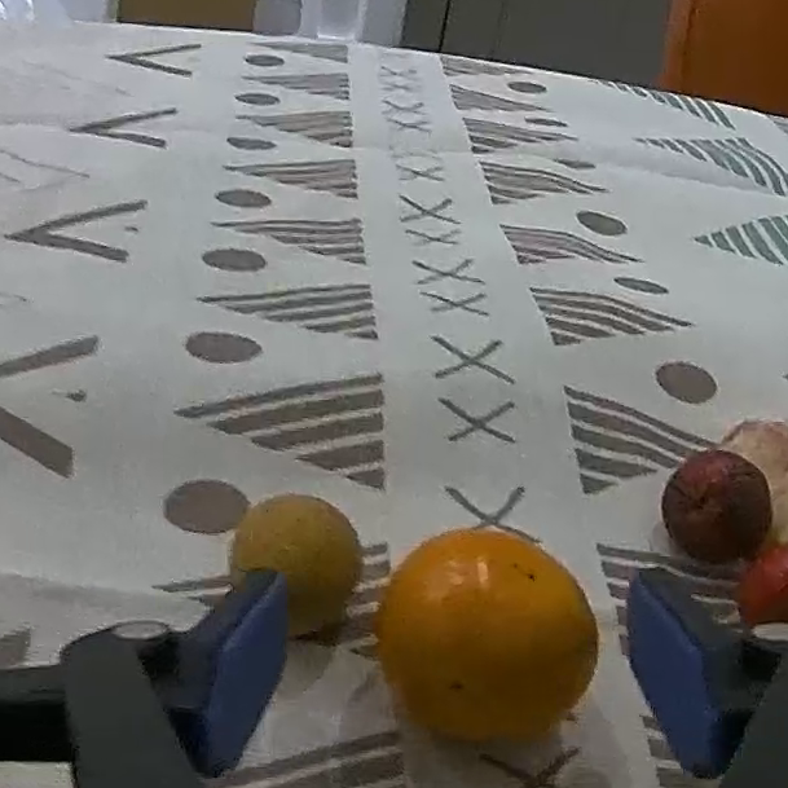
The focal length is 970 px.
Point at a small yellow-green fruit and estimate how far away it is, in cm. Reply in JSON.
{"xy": [296, 537], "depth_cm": 17.4}
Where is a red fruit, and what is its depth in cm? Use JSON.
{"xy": [786, 584], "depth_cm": 18.9}
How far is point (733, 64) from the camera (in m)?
0.658
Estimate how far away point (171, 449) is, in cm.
21.2
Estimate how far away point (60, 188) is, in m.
0.304
